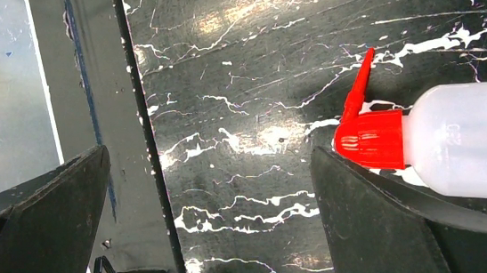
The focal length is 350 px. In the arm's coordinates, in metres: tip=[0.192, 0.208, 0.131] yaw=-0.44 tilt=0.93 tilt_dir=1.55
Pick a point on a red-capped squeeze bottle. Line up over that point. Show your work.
Red-capped squeeze bottle: pixel (445, 136)
Where the gripper would land: (289, 127)
Offset right in the image ≈ 0.092 m
Offset up in the image ≈ 0.004 m
Image right, in the arm's axes = (cos(yaw), sin(yaw)) = (cos(-0.44), sin(-0.44)) = (0.905, -0.426)
Image up, in the arm's axes = (-sin(yaw), cos(yaw)) = (0.426, 0.905)
Move = offset right × image right + offset up × image up = 0.092 × (0.905, -0.426) + 0.004 × (0.426, 0.905) = (0.085, -0.036) m
Target = tip + move = (0.192, 0.208) + (0.085, -0.036) = (0.277, 0.172) m
Distance to move = √(0.085² + (-0.036)²) = 0.092 m
Already lined up (within 0.02 m)? 0.092 ≥ 0.02, so no
